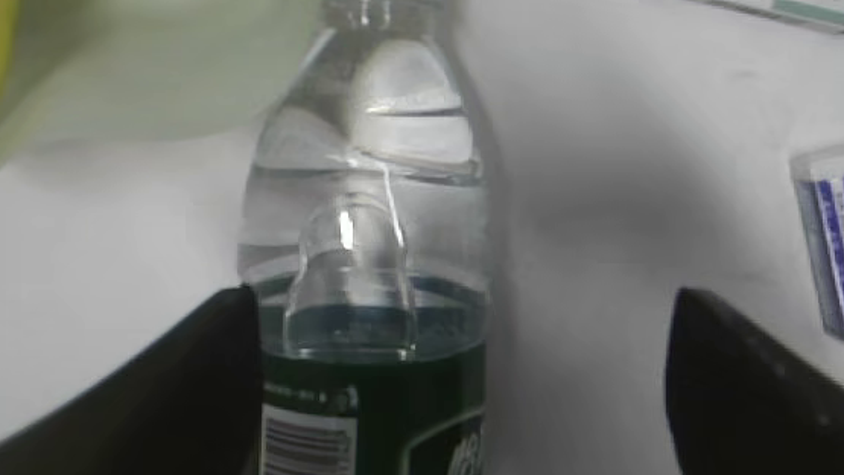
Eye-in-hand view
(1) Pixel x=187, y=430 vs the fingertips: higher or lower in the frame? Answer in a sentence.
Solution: In the frame, pixel x=187, y=430 appears lower than the fingertips.
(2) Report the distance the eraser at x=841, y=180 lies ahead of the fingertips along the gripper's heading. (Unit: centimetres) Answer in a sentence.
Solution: Moving straight along its axis, the tool tip reaches the level of the eraser at x=841, y=180 after 8.2 centimeters.
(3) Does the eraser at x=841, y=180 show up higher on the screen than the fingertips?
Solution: Yes.
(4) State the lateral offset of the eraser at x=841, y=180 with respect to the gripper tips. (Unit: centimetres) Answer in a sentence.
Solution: The arm's lateral step to align the jaws with the eraser at x=841, y=180 is 10.1 centimeters to the right.
